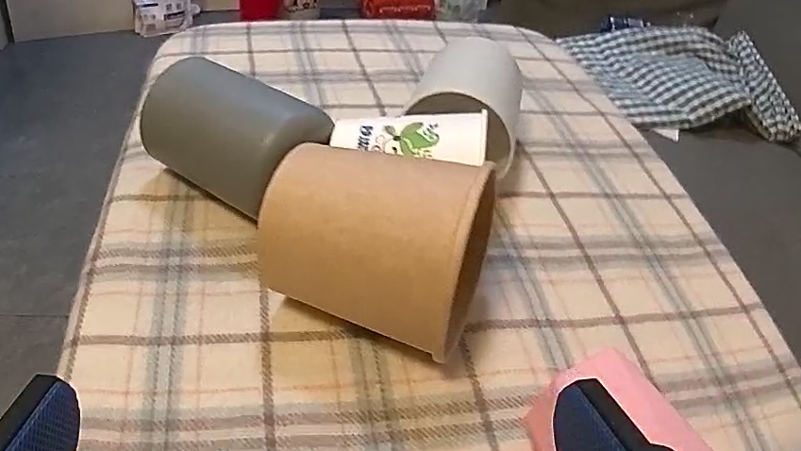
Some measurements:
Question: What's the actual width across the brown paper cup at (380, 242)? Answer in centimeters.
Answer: 7.1 centimeters

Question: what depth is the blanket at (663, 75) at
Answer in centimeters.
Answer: 86.8 centimeters

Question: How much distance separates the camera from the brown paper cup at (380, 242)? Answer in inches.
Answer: 8.7 inches

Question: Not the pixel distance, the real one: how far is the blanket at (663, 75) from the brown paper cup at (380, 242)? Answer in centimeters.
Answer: 91.2 centimeters

